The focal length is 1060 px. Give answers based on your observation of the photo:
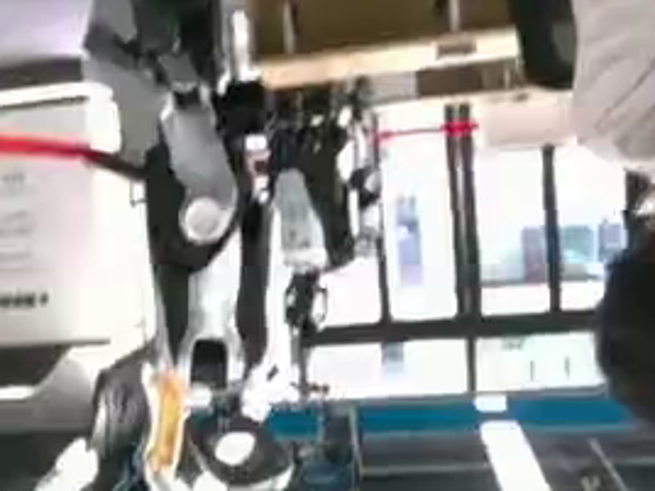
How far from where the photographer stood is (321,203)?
450.0 cm

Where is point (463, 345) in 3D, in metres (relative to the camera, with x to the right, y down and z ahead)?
(0.980, 0.775, 8.306)

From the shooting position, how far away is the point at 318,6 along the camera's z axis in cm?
271.7

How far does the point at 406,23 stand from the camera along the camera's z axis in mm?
2749

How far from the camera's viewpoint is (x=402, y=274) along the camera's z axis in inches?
324.35

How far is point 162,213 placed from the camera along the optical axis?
2.056 metres

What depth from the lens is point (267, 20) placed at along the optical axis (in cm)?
267.1

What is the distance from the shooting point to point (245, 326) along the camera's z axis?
2096mm

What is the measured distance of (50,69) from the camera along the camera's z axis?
7644 millimetres

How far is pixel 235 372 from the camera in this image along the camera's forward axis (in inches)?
81.28
